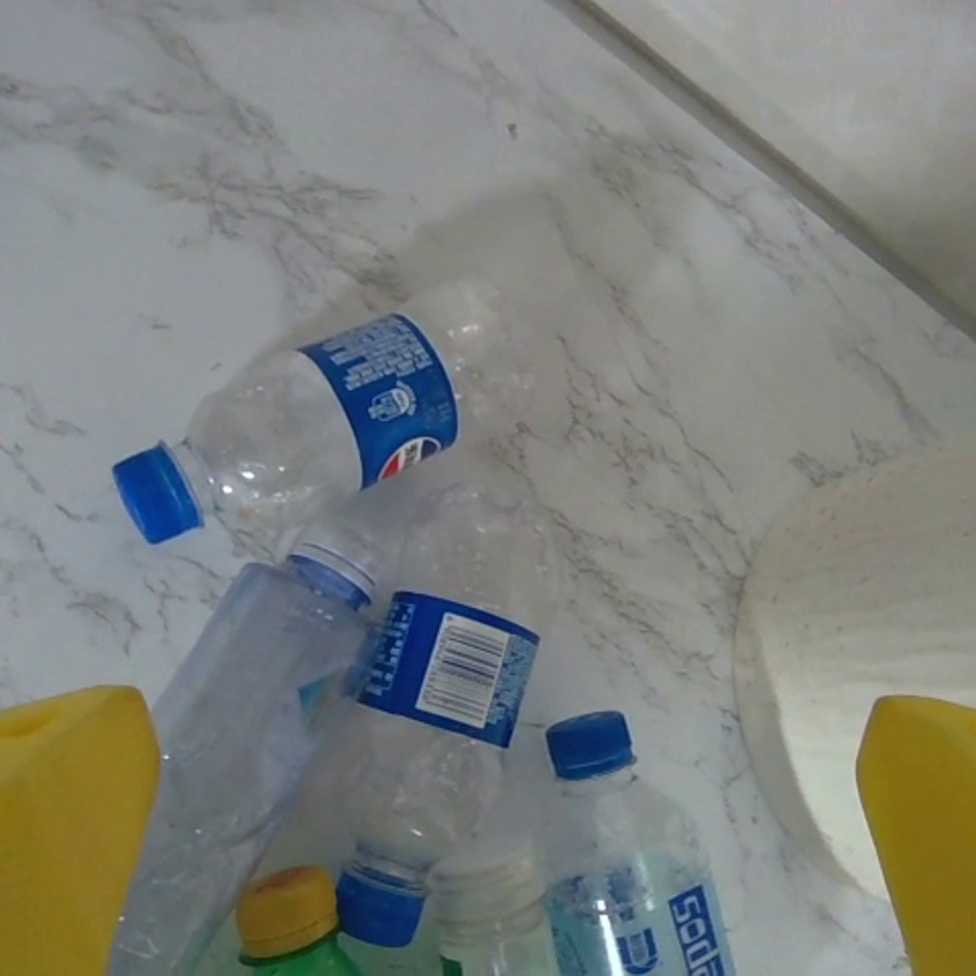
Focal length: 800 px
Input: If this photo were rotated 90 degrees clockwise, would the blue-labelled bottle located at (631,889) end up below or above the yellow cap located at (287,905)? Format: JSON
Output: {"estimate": "below"}
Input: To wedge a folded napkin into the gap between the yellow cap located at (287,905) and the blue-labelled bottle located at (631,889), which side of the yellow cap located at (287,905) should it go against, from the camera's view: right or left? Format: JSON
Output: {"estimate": "right"}
